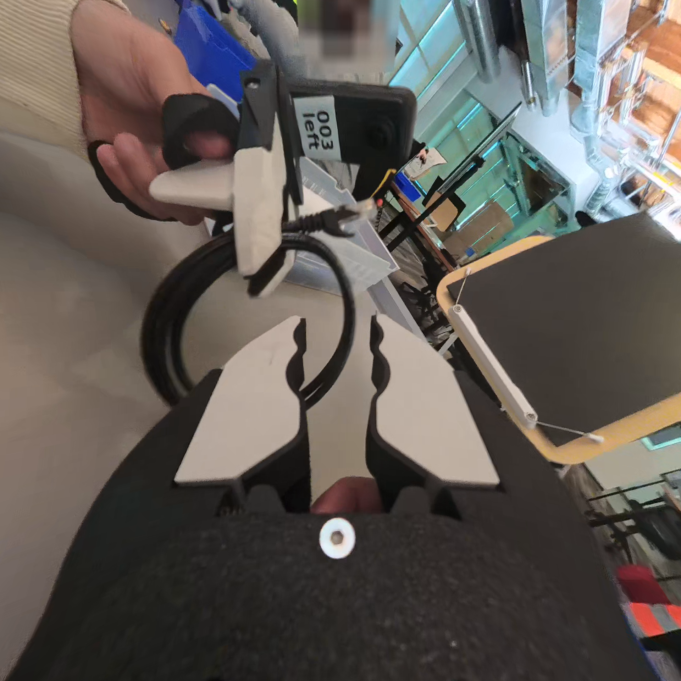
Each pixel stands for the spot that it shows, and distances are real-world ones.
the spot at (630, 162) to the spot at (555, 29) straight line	1.847 m
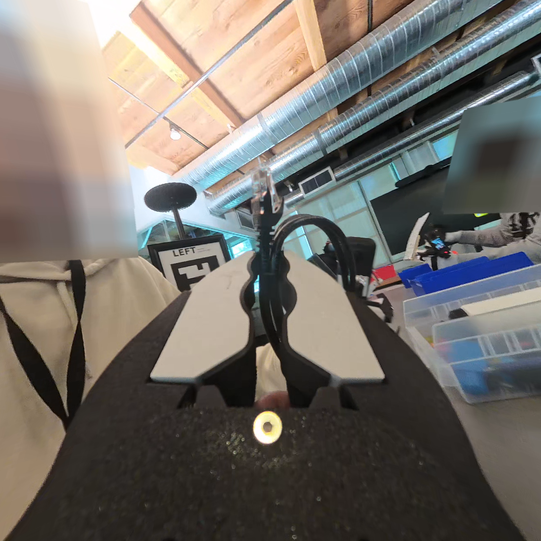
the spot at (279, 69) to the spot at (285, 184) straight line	2.239 m
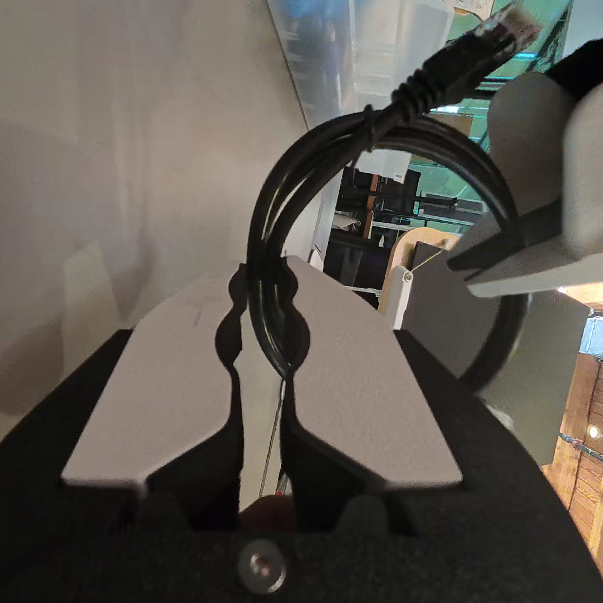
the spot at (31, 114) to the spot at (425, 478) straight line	0.120 m
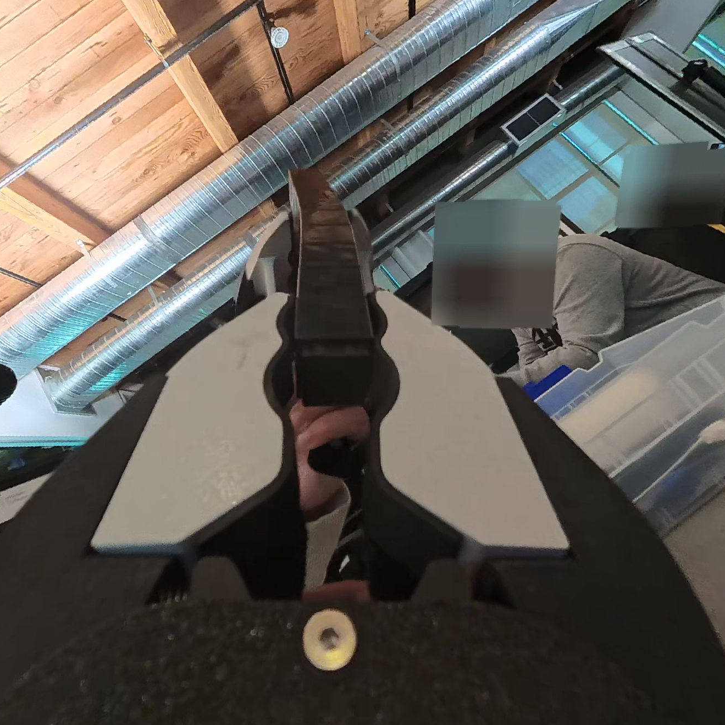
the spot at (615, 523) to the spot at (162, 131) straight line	3.584 m
